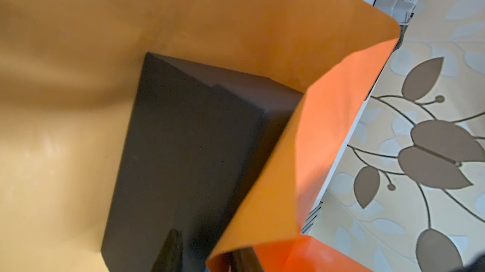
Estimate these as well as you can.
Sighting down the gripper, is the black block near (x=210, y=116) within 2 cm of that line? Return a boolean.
False
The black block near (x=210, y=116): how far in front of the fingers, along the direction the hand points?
2.0 cm.
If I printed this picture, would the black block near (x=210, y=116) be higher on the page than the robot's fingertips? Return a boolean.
True.
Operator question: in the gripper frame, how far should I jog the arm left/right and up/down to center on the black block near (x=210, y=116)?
Right by 0.1 cm, up by 4.3 cm.
